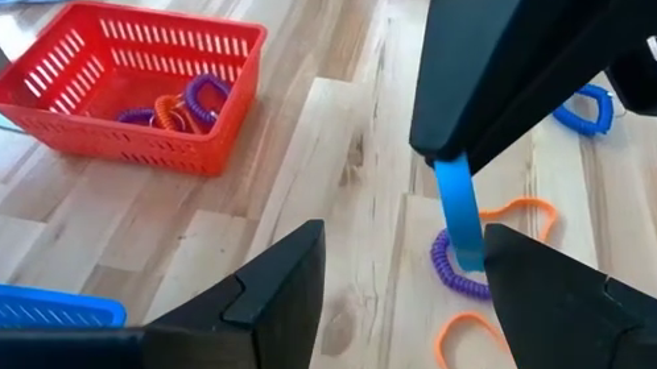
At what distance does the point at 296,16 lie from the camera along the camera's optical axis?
16.36 inches

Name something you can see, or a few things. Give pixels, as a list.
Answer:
- blue rubber band (458,211)

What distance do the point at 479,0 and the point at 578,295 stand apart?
0.06 metres

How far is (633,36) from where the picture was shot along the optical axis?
0.08m

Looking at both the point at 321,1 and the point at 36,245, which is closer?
the point at 36,245

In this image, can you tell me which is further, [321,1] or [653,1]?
[321,1]

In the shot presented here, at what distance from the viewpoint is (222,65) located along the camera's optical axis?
343 mm

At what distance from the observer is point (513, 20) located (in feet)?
0.24

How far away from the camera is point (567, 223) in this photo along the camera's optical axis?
27.9 cm

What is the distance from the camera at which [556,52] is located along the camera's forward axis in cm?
7.9

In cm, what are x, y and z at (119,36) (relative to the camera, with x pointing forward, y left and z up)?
(34.5, 16.3, 11.7)

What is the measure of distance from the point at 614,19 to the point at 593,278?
0.168 feet

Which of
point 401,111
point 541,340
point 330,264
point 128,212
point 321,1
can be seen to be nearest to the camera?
point 541,340

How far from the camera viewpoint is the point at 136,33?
1.117 feet

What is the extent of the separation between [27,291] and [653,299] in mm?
235

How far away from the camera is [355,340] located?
0.792ft

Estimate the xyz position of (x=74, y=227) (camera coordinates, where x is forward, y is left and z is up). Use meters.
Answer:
(0.288, 0.162, -0.027)

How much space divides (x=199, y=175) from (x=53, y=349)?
280 mm
